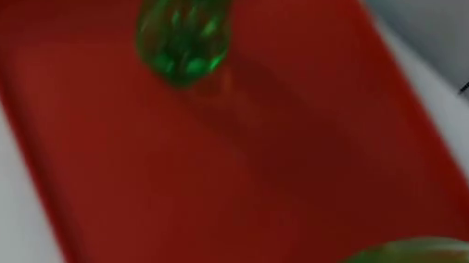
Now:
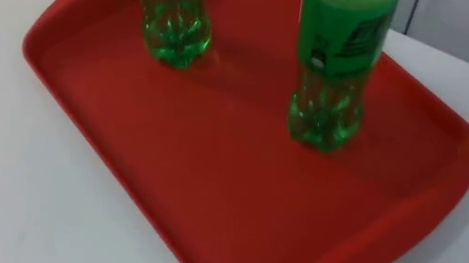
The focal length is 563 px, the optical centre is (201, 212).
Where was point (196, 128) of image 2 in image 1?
[180, 181]
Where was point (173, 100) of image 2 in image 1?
[159, 132]
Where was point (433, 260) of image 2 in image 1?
out of view
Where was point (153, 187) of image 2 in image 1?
[107, 258]
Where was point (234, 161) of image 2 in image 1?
[221, 243]
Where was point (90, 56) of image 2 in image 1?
[59, 36]
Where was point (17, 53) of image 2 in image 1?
out of view
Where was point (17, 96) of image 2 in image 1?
out of view
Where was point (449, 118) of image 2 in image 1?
out of view
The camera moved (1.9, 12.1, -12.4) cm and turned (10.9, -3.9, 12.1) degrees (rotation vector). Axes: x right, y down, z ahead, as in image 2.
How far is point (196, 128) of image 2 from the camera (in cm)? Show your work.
Same point in image 1: (180, 181)
Lens distortion: small
Corrected for the turn = (180, 181) rotated by (-10.9, 3.9, -12.1) degrees = (223, 289)
Shift in y = 289 - 128 = 161 px
Pixels from centre = 289 - 212 = 77 px
Depth = (focal length × move down - pixels from centre × move ahead) / shift = (563 × 12.1 - 77 × (-12.4)) / 161 = (6812.3 - (-954.8)) / 161 = 7767.1 / 161 = 48.2 cm
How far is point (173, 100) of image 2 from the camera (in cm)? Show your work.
Same point in image 1: (159, 132)
Lens distortion: small
Corrected for the turn = (159, 132) rotated by (-10.9, 3.9, -12.1) degrees = (193, 245)
Shift in y = 245 - 100 = 145 px
Pixels from centre = 245 - 212 = 33 px
Depth = (focal length × move down - pixels from centre × move ahead) / shift = (563 × 12.1 - 33 × (-12.4)) / 145 = (6812.3 - (-409.2)) / 145 = 7221.5 / 145 = 49.8 cm
